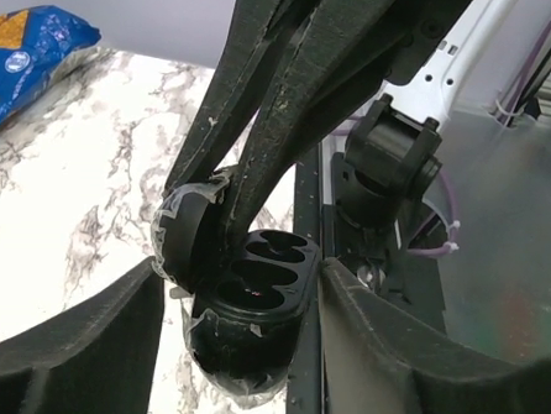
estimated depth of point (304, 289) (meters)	0.11
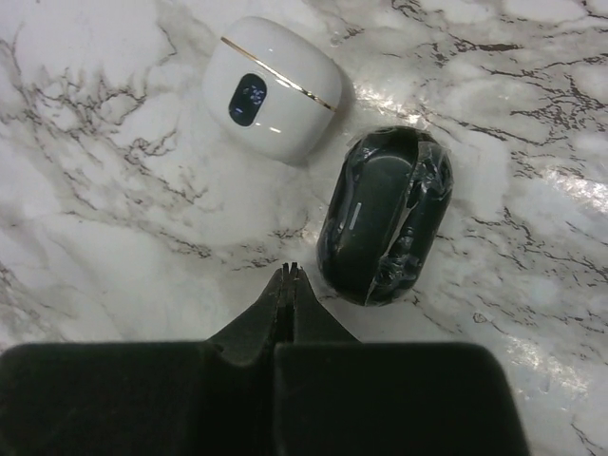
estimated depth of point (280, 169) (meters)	0.16
